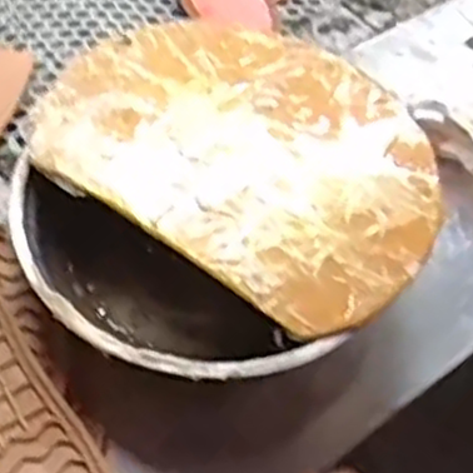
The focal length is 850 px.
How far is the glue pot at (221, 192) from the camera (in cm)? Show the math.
Edges: (10, 197), (442, 197)
Physical span ≈ 27.3 cm
Span in pixels = 442 - 10 = 432 px
Distance from the camera = focal length * physical span / span in pixels = 850 * 27.3 / 432 = 53.7 cm
